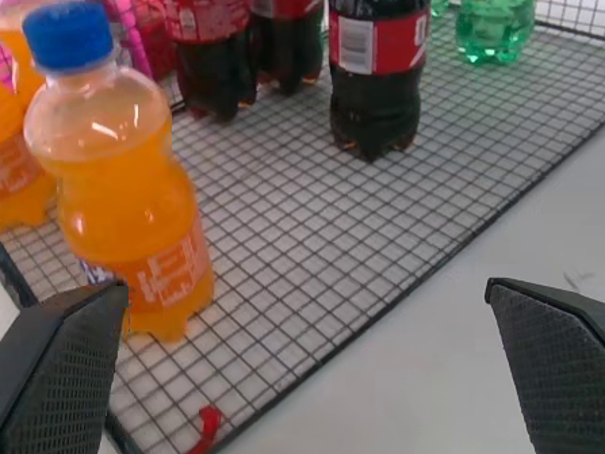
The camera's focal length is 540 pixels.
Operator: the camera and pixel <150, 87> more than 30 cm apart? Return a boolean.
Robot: false
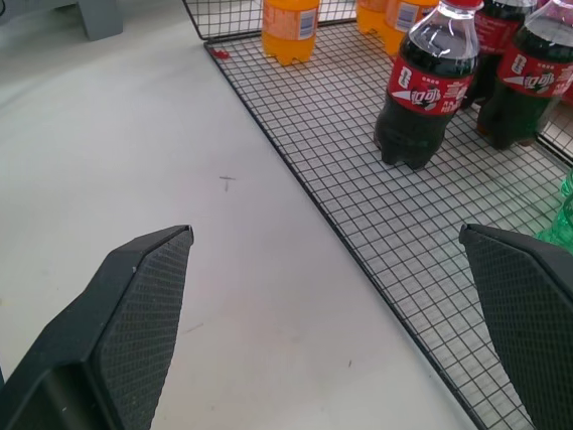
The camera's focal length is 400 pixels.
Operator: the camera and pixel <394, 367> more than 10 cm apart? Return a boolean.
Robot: true
